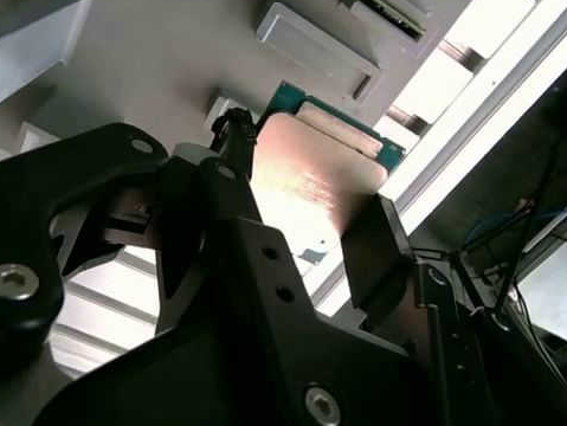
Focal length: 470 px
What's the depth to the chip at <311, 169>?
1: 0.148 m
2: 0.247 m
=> 1
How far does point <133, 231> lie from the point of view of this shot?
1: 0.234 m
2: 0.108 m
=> 2
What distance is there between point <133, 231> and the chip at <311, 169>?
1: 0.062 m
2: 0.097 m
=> 1
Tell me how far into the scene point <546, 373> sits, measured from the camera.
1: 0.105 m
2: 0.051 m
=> 1
